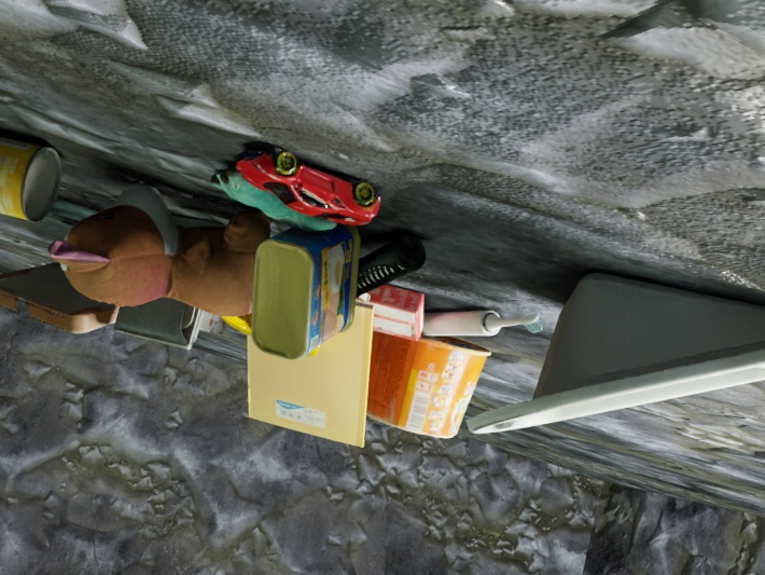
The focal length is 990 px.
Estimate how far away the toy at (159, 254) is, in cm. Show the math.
Edges: (48, 248), (253, 295)
Actual size: about 19.1 cm
Apparent size = sqrt((253 - 48)^2 + (295 - 248)^2) = 210 px
Depth = focal length * actual size / apparent size = 990 * 19.1 / 210 = 90.0 cm
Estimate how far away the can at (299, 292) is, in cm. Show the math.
Edges: (294, 228), (294, 359)
Actual size: about 10.6 cm
Apparent size = 359 - 228 = 131 px
Depth = focal length * actual size / apparent size = 990 * 10.6 / 131 = 80.1 cm
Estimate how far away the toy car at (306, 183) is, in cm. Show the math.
Edges: (236, 160), (377, 215)
Actual size: about 10.7 cm
Apparent size = sqrt((377 - 236)^2 + (215 - 160)^2) = 151 px
Depth = focal length * actual size / apparent size = 990 * 10.7 / 151 = 70.2 cm
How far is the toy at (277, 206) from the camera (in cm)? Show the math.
Edges: (214, 174), (324, 230)
Actual size: about 9.5 cm
Apparent size = sqrt((324 - 214)^2 + (230 - 174)^2) = 123 px
Depth = focal length * actual size / apparent size = 990 * 9.5 / 123 = 76.5 cm
